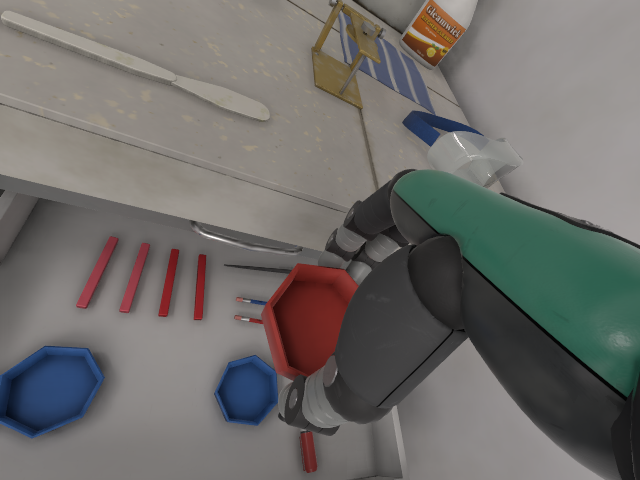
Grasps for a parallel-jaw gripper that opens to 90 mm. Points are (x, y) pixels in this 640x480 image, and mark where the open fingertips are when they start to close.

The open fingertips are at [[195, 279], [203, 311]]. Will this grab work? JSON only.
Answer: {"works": false, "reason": "too_narrow"}

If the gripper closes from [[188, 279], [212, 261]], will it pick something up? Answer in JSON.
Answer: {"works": false, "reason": "slips"}

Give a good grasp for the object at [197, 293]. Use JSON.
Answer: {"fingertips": [[187, 285], [211, 286]]}

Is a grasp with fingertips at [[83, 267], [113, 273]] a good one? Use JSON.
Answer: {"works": true}

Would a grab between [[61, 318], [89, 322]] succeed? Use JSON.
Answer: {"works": false, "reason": "misses"}

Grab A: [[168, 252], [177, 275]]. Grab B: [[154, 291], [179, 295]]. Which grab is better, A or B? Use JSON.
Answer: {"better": "B", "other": "slips"}

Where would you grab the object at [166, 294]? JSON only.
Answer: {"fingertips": [[156, 279], [182, 282]]}

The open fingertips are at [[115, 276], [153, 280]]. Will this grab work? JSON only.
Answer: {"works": true}

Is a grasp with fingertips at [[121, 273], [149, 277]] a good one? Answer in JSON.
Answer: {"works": true}

